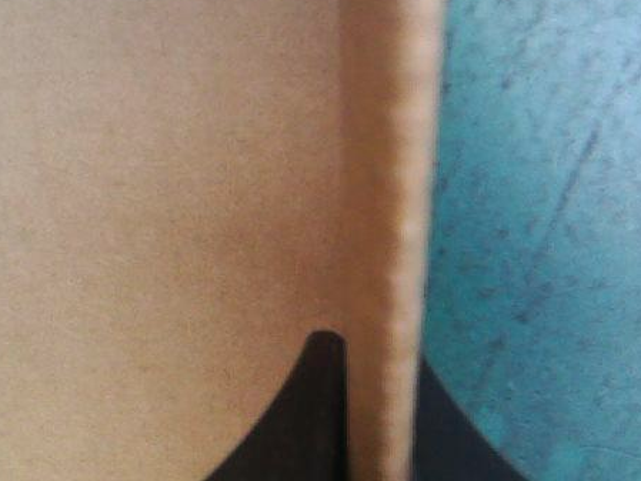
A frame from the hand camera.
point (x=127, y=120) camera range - 17 centimeters.
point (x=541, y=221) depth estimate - 18 centimeters.
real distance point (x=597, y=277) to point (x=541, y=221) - 2 centimeters.
